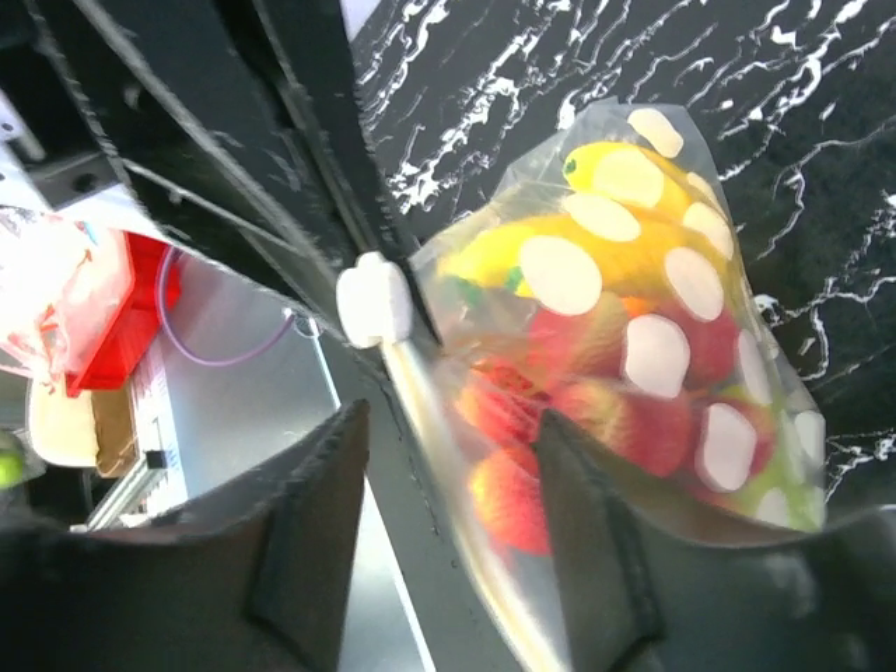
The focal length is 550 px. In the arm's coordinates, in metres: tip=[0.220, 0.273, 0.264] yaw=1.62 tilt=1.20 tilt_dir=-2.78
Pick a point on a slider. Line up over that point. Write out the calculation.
Slider: at (375, 300)
Spot straight below the gripper: (704, 440)
Gap right in the picture ~ 0.013 m (as if seen from straight overhead; perspective puts the point's pixel left of the landing spot)
Gap up in the picture ~ 0.020 m
Picture right, in the arm's axes = (cos(yaw), sin(yaw)) = (cos(1.62), sin(1.62)) = (-0.049, 0.999)
Picture up, in the arm's axes = (-sin(yaw), cos(yaw)) = (-0.999, -0.049)
Move = gap right * picture right + gap up * picture up = 0.013 * (-0.049, 0.999) + 0.020 * (-0.999, -0.049) = (-0.021, 0.012) m
Target = tip + move = (0.220, 0.273) + (-0.021, 0.012) = (0.199, 0.285) m
Length of the move = sqrt((-0.021)**2 + 0.012**2) = 0.024 m
Lined up to begin with (within 0.02 m)? 0.024 >= 0.02, so no
